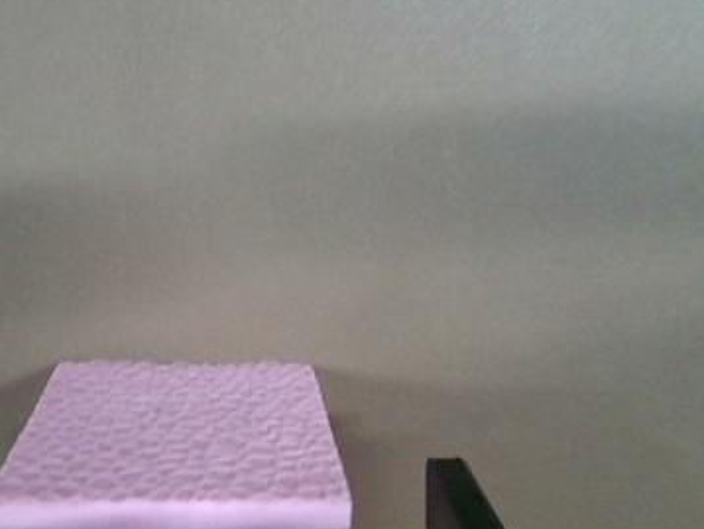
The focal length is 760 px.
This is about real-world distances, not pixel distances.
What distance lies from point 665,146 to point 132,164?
0.125 m

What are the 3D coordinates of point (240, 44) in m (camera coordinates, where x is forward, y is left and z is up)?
(0.165, 0.025, 0.049)

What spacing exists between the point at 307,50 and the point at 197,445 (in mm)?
88

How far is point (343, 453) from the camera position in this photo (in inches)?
7.67

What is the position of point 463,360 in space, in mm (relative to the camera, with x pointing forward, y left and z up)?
(194, -27, -23)

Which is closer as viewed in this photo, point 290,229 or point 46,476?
point 46,476

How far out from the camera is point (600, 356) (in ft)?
0.653

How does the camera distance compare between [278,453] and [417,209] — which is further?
[417,209]

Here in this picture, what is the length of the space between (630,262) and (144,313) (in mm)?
118

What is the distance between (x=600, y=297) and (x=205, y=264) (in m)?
0.096

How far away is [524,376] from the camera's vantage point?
7.76 inches

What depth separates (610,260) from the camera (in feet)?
0.633

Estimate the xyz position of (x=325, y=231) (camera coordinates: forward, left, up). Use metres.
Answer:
(0.180, 0.006, 0.008)

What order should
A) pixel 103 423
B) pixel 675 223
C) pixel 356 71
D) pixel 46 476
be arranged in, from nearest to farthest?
pixel 46 476 < pixel 103 423 < pixel 356 71 < pixel 675 223

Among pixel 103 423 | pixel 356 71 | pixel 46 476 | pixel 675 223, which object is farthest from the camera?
pixel 675 223

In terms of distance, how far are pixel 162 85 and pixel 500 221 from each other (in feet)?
0.280

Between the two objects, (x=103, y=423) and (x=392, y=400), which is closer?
(x=103, y=423)

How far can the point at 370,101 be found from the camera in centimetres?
17.3

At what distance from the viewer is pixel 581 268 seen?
0.630 ft

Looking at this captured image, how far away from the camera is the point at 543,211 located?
18.7 cm

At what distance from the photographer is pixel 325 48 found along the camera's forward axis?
0.553 ft

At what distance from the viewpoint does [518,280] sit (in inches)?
7.49
